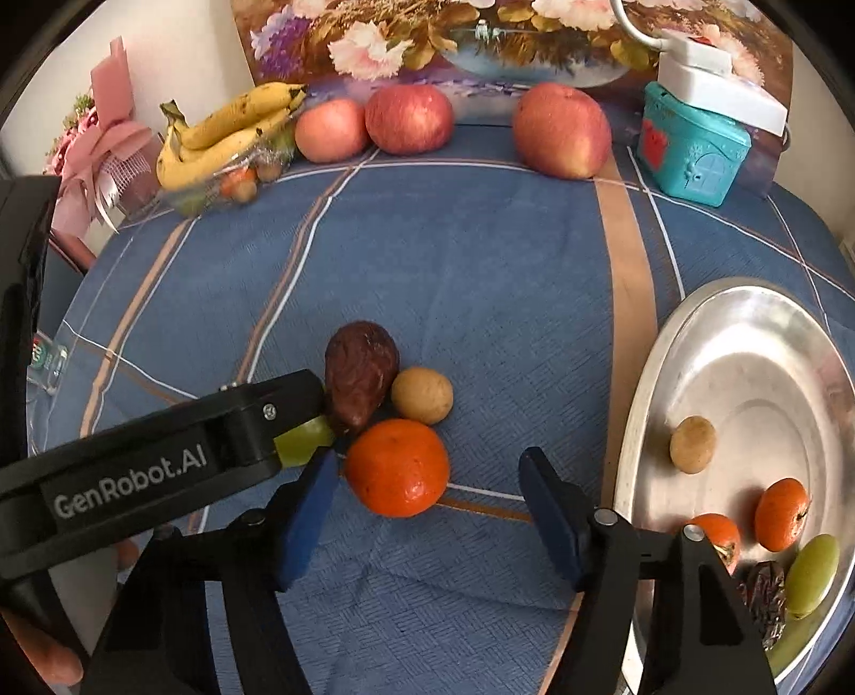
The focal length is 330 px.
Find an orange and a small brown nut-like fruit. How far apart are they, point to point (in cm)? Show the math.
Orange: at (396, 466), depth: about 10.9 cm
Small brown nut-like fruit: at (693, 440), depth: about 10.2 cm
Difference across the image: about 12.3 cm
Depth difference = 10.9 - 10.2 = 0.7 cm
Distance = sqrt(difference across the image^2 + depth difference^2) = sqrt(12.3^2 + 0.7^2) = 12.3 cm
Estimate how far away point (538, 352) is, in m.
0.146
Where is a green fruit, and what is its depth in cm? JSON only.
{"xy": [295, 447], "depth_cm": 12.4}
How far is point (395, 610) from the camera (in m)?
0.112
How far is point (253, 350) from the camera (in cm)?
18.1
